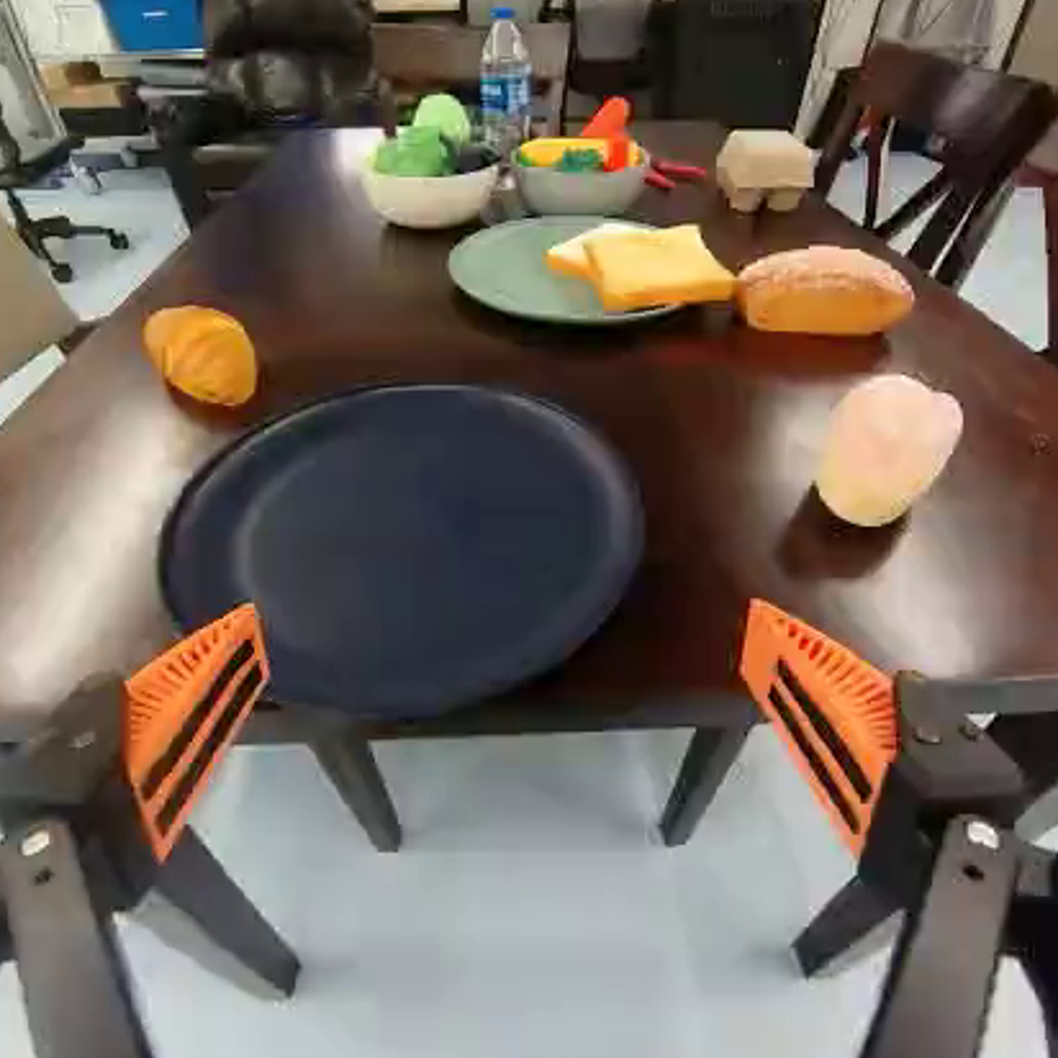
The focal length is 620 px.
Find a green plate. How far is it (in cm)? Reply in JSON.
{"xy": [507, 270], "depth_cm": 60.8}
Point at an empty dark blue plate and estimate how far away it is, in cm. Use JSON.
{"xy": [404, 548], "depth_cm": 32.0}
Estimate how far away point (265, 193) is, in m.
0.837
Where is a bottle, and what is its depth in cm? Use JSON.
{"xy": [504, 73], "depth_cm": 74.6}
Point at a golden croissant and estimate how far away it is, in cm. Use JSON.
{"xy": [201, 355], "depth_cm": 42.9}
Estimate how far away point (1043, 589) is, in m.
0.310
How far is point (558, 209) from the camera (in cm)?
70.5
